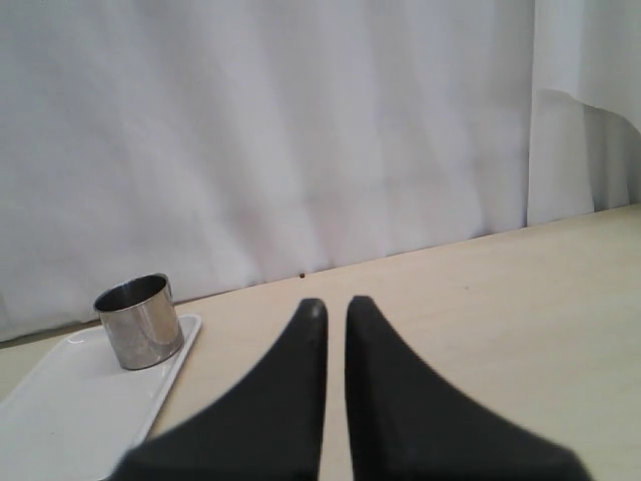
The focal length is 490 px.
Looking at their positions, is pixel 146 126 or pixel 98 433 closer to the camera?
pixel 98 433

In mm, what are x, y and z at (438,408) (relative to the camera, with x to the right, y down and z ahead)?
(17, 26, 69)

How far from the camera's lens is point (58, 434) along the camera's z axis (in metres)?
0.50

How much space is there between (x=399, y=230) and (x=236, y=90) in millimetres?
309

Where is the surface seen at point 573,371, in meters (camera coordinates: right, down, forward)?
(0.228, 0.135, 0.448)

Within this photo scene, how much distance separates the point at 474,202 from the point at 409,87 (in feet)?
0.67

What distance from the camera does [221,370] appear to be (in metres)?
0.55

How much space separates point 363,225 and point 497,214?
207 mm

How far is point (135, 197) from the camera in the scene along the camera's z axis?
675 millimetres

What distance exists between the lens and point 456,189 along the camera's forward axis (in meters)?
0.73

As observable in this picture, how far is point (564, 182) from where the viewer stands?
74.4 cm

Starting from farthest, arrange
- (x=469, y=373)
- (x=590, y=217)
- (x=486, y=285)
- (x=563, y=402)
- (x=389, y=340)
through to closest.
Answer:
(x=590, y=217) > (x=486, y=285) > (x=469, y=373) > (x=563, y=402) > (x=389, y=340)

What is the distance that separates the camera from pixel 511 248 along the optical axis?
70.9 cm

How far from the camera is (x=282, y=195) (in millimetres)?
700

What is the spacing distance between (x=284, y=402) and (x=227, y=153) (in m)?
0.62

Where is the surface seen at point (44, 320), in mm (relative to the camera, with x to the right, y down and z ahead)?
(-397, 143, 719)

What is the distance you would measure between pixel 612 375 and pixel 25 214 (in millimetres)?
701

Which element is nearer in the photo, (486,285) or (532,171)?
(486,285)

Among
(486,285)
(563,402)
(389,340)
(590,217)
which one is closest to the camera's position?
(389,340)

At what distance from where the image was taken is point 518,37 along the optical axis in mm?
660

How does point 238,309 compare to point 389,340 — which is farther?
point 238,309

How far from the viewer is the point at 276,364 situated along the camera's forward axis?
84 mm

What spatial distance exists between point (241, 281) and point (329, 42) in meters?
0.36
